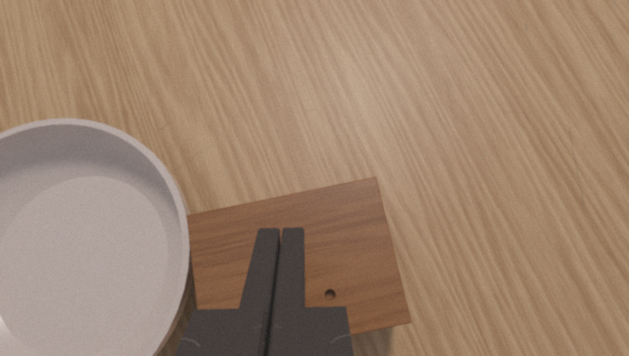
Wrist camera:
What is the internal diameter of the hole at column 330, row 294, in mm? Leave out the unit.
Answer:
5
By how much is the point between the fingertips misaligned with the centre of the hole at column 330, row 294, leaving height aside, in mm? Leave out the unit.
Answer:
26
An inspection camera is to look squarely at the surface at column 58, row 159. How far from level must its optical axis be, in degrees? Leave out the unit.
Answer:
48
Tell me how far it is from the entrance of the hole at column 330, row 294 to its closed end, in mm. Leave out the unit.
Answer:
5
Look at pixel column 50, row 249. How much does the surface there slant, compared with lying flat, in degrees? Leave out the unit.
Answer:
0
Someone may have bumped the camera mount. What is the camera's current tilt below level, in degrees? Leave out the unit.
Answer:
76
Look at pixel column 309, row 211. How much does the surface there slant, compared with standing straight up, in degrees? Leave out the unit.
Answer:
90
